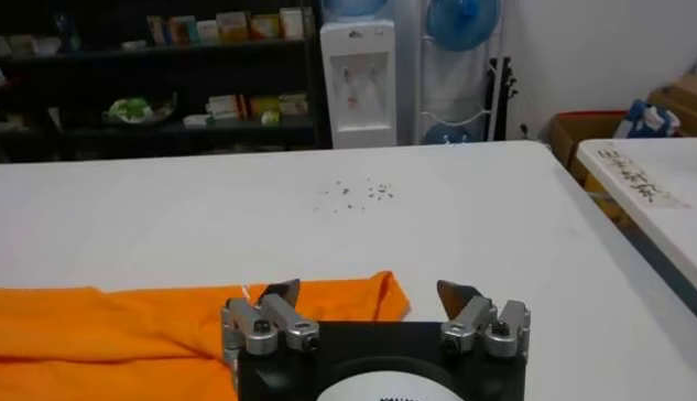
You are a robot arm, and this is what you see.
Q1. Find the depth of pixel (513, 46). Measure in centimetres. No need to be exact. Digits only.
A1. 174

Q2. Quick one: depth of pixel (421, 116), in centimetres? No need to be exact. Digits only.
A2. 167

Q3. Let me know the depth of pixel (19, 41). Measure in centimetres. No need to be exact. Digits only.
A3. 187

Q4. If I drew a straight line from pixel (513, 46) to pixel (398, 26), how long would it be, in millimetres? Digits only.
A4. 573

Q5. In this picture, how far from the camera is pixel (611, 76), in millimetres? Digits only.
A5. 1769

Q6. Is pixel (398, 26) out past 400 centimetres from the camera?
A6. No.

